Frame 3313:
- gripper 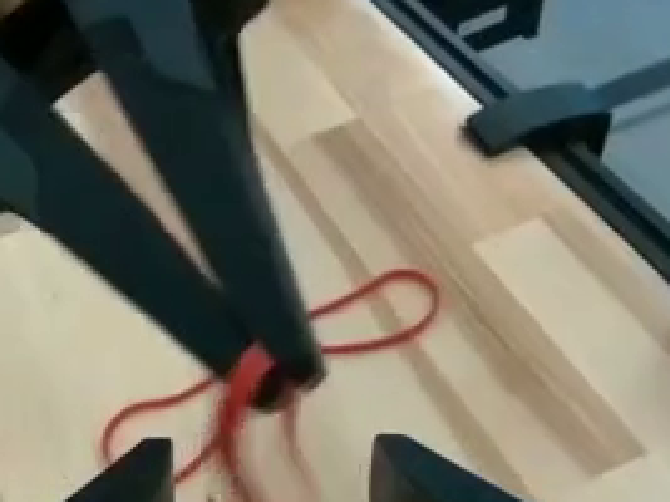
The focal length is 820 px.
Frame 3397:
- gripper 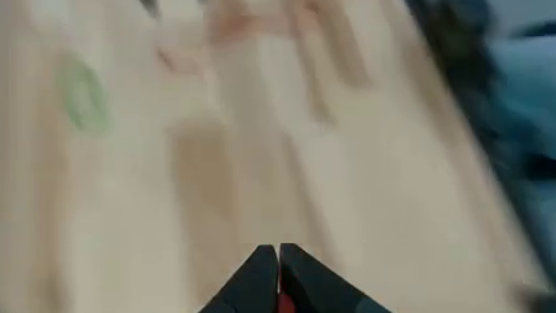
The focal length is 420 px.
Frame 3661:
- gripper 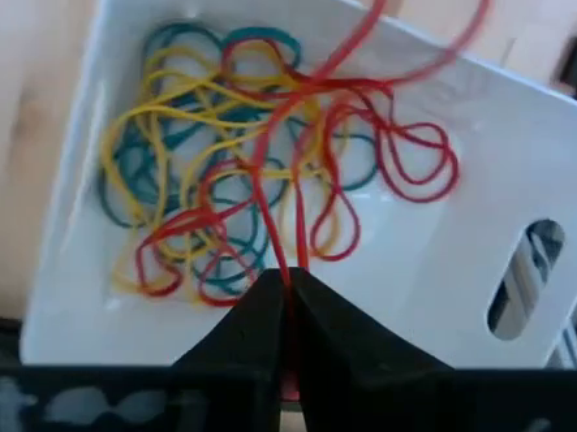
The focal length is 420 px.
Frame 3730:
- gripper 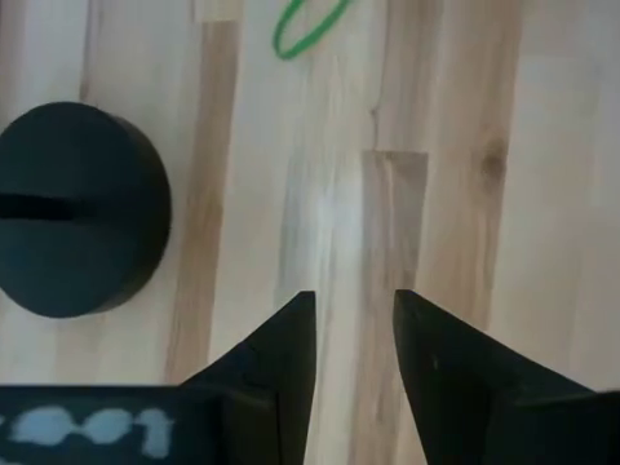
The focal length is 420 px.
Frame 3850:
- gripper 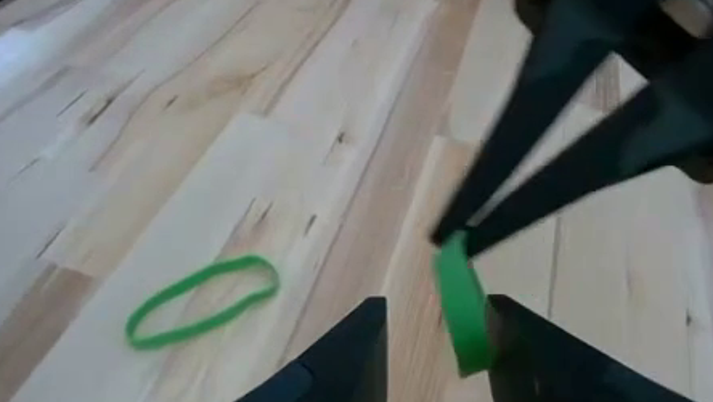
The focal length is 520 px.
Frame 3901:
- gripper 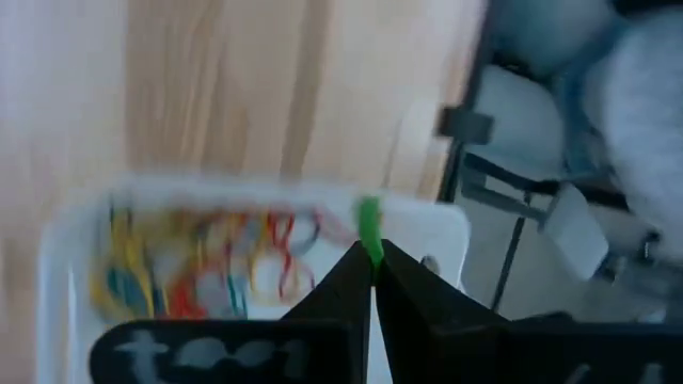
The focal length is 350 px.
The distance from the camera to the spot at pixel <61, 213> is 17.3cm.
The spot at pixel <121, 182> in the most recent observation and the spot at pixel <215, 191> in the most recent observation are 4.8cm apart.
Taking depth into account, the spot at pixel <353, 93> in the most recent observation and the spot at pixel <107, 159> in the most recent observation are 15.1cm apart.
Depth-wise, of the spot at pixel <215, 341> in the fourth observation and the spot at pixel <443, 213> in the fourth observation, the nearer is the spot at pixel <443, 213> in the fourth observation.
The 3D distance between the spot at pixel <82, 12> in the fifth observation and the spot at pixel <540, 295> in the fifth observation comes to 41.0cm.
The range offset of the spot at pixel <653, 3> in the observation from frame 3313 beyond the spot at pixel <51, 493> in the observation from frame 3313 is 170.2cm.
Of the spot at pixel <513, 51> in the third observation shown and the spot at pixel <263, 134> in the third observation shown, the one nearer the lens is the spot at pixel <263, 134> in the third observation shown.
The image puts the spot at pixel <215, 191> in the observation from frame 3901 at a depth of 20.5cm.
